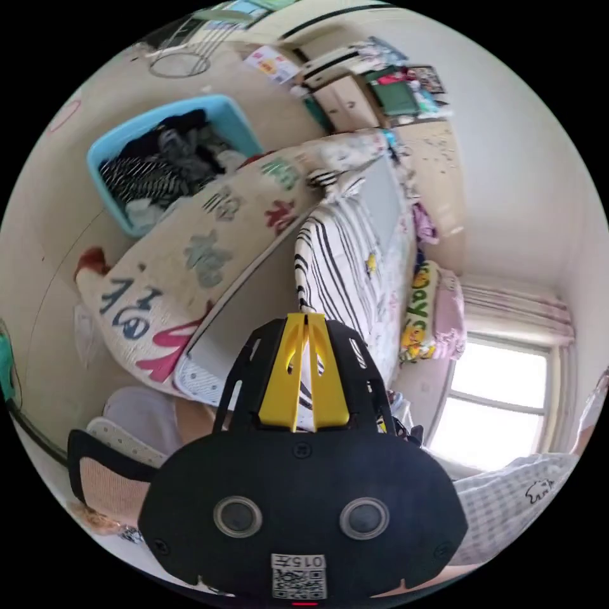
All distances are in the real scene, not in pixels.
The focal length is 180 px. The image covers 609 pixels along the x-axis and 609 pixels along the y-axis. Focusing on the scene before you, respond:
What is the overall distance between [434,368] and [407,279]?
3.461ft

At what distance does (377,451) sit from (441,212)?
2.42m

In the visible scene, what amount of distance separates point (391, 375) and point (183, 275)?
1.79 m

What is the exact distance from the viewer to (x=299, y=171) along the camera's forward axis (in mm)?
438

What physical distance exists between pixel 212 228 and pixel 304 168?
1.234 ft

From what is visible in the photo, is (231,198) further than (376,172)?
No

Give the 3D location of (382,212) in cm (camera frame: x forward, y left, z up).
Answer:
(87.3, -42.8, 56.4)

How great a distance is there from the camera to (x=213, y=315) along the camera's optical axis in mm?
292

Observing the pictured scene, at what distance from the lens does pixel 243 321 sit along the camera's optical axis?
1.117 feet

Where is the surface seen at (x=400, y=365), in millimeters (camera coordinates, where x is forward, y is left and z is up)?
(1744, -1025, -593)

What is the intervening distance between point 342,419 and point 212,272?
0.32 meters

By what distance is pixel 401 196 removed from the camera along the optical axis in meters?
1.21

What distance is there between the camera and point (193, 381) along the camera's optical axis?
0.883ft

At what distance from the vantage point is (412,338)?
4.493 ft

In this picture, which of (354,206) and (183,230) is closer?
(183,230)

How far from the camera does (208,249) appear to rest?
28.2 cm

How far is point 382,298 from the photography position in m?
0.93

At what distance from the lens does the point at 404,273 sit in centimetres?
133.0

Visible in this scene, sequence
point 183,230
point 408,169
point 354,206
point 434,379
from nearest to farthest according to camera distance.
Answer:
point 183,230 < point 354,206 < point 408,169 < point 434,379

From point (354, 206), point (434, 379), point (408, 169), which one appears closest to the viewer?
point (354, 206)

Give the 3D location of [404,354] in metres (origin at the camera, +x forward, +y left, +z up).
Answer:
(1.565, -0.954, -0.418)

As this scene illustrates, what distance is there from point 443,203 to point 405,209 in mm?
712

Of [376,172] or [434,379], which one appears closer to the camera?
[376,172]
